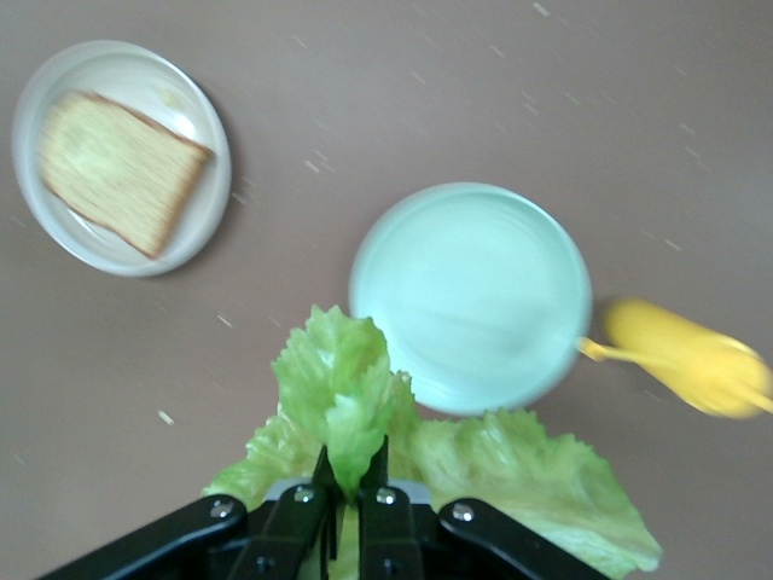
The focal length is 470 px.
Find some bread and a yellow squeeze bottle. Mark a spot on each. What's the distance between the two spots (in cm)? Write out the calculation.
Bread: pixel (125, 172), depth ≈ 41.8 cm
Yellow squeeze bottle: pixel (704, 365), depth ≈ 26.8 cm
Difference across the image ≈ 44.7 cm
Depth difference = 41.8 - 26.8 = 15.0 cm
Straight-line distance = √(difference across the image² + depth difference²) = √(44.7² + 15.0²) = 47.1 cm
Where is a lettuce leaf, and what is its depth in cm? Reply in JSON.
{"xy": [342, 399], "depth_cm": 14.4}
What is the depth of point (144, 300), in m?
0.46
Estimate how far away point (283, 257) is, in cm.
43.8
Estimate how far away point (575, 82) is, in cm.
38.5
